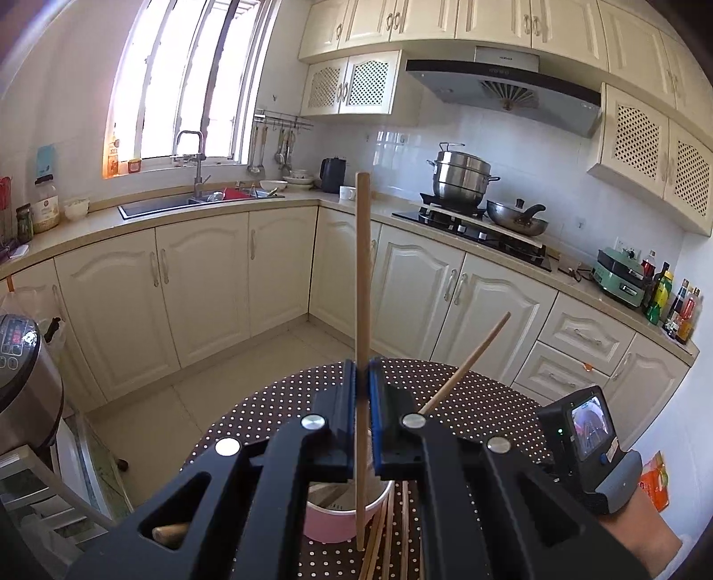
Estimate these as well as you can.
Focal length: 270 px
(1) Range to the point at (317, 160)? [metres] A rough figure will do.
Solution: 1.92 m.
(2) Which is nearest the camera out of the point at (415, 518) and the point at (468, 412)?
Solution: The point at (415, 518).
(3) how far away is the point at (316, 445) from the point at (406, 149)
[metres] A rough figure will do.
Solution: 1.85 m.
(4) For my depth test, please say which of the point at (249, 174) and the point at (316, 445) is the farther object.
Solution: The point at (249, 174).
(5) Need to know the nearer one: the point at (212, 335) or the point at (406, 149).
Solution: The point at (212, 335).
